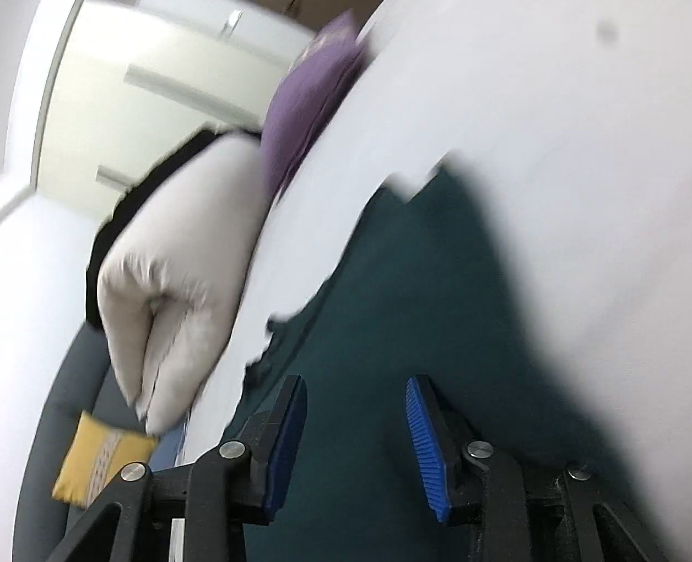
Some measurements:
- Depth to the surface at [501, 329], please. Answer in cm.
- About 10.3 cm.
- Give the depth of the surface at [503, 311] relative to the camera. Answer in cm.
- Estimated at 10.5 cm.
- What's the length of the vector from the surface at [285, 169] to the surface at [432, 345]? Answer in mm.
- I'd say 578 mm.
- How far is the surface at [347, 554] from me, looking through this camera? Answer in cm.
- About 10.2 cm from the camera.
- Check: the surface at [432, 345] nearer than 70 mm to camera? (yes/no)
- No.
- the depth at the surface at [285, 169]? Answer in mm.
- The camera is 630 mm from the surface at [285, 169].
